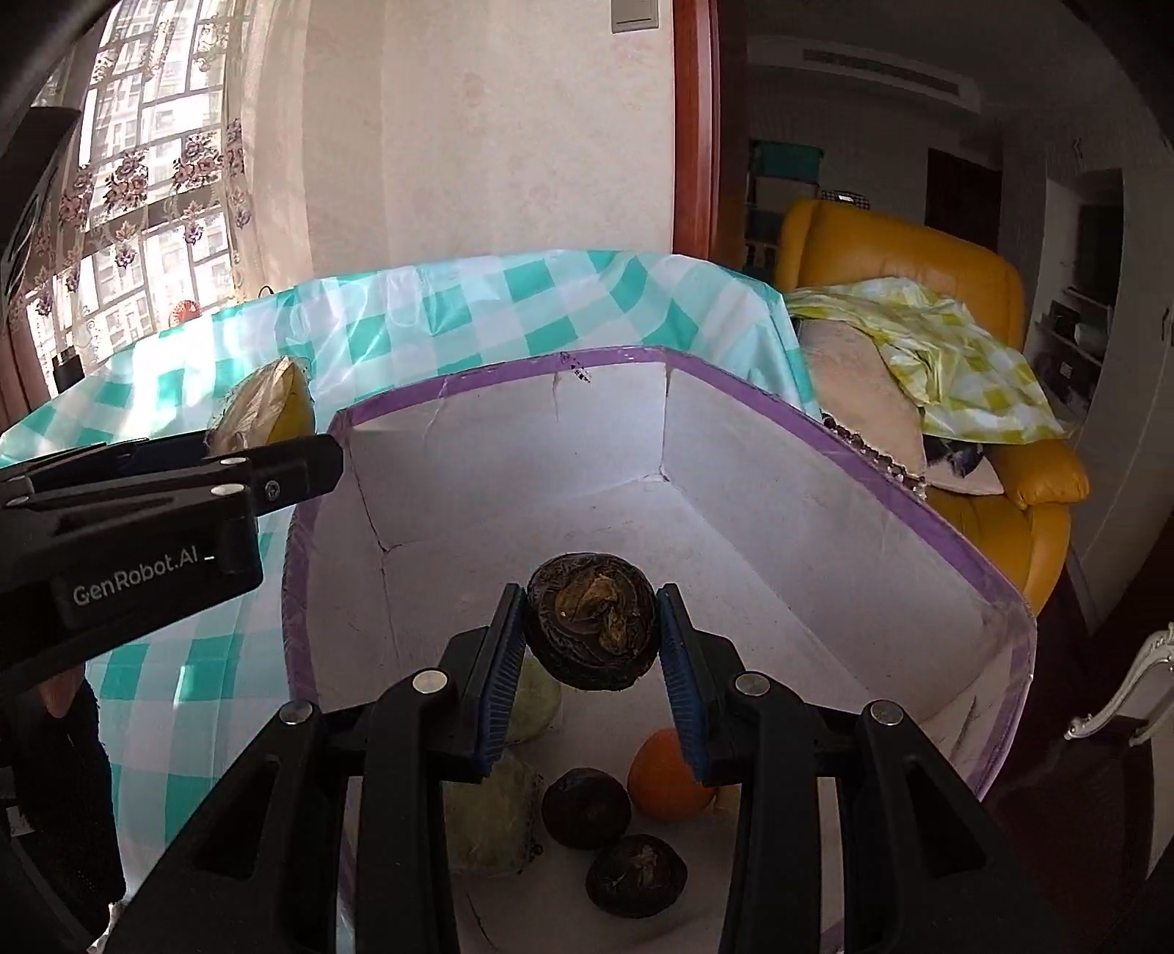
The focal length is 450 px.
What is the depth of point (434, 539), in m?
0.321
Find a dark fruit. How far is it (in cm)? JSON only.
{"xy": [591, 621], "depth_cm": 10.6}
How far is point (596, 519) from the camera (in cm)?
33.9
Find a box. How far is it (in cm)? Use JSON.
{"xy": [866, 470], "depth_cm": 19.7}
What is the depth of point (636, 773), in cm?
16.3
